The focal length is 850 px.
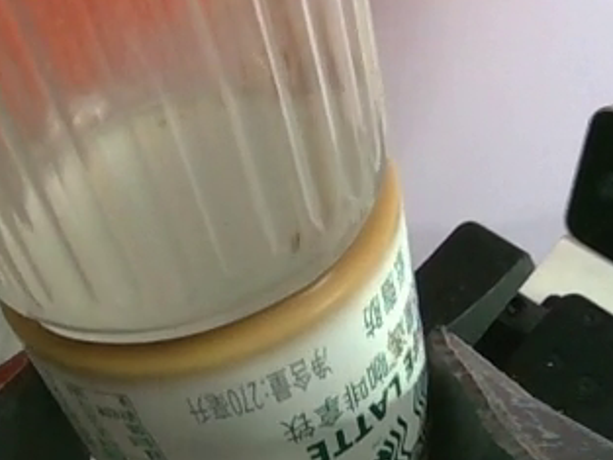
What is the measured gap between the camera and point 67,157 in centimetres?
8.4

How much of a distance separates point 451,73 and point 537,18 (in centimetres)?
8.5

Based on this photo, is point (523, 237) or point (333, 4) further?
point (523, 237)

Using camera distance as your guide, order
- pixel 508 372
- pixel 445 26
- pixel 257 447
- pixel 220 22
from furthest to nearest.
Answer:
pixel 445 26
pixel 508 372
pixel 257 447
pixel 220 22

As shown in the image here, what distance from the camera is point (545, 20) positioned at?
714 millimetres

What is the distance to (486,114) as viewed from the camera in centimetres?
75.0

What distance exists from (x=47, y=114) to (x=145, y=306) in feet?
0.079

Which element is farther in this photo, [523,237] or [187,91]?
[523,237]

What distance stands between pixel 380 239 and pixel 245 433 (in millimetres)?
29

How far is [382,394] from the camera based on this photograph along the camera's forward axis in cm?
11.2

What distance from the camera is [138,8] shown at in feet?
0.253

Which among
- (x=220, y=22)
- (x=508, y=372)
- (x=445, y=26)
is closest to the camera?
(x=220, y=22)

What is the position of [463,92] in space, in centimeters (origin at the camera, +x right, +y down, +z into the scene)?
(13.8, -12.1, 75.2)

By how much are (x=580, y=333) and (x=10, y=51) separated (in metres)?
0.166

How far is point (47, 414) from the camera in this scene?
4.87 inches

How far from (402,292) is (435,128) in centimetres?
67.6

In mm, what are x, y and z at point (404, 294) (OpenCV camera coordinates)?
(13, 8, 111)

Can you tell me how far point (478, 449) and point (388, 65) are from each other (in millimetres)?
681

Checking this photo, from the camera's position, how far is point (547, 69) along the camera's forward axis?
72.2 centimetres

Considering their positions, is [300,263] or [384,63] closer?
[300,263]

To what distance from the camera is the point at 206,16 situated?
3.14 inches

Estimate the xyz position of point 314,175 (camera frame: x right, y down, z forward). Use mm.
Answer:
(1, -6, 92)

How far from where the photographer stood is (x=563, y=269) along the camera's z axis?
0.773 feet
